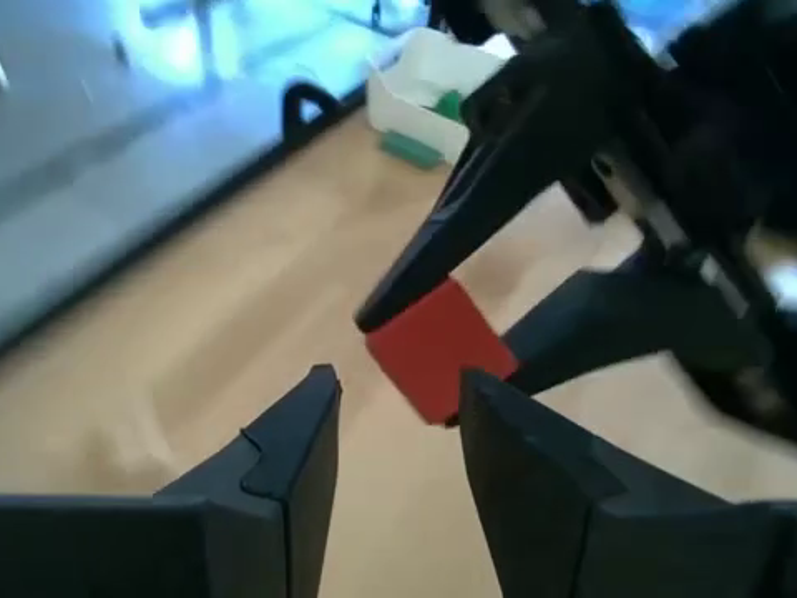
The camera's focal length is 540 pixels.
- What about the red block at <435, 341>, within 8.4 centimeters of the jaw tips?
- Yes.
